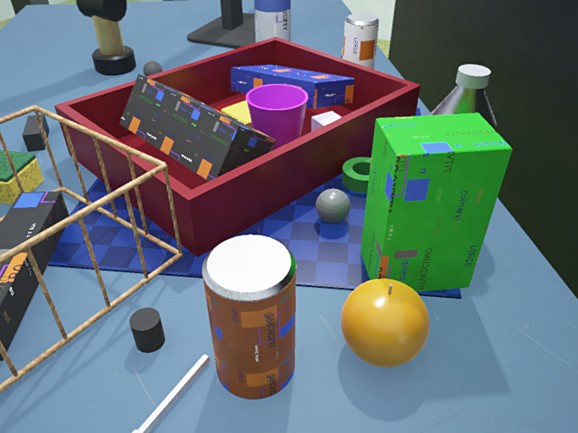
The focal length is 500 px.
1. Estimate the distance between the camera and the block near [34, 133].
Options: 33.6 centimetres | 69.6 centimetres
69.6 centimetres
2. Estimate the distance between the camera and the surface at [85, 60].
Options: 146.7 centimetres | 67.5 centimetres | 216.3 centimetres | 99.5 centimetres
99.5 centimetres
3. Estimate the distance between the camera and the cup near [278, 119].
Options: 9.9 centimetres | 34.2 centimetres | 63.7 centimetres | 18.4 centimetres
63.7 centimetres
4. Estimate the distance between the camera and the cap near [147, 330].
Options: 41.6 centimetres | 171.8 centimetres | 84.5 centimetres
41.6 centimetres
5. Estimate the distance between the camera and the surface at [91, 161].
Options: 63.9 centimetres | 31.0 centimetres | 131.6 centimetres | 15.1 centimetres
63.9 centimetres
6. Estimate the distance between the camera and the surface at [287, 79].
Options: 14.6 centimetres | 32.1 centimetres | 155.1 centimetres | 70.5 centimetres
70.5 centimetres
